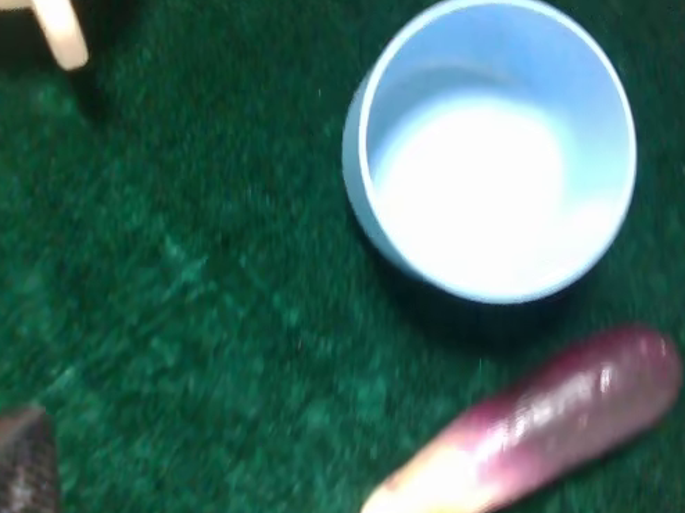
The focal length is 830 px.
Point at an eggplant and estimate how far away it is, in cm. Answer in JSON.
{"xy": [610, 386], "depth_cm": 34.7}
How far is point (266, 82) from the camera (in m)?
0.352
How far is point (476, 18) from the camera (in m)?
0.330
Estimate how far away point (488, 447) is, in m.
0.339
